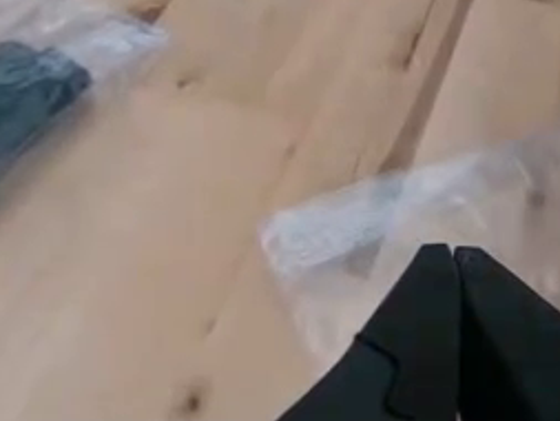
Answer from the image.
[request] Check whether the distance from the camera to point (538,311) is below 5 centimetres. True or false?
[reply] false
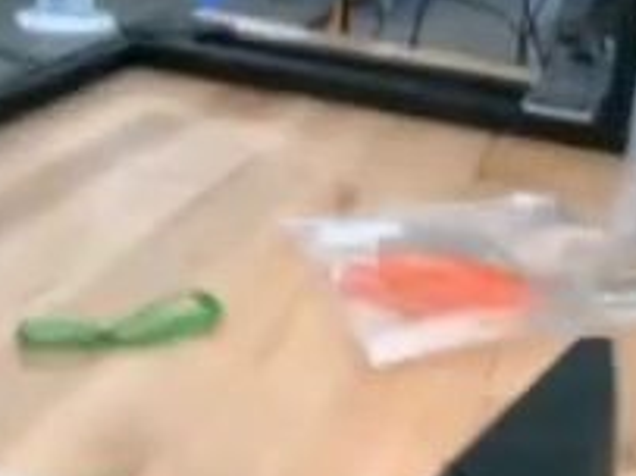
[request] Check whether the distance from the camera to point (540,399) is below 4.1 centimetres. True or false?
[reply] false
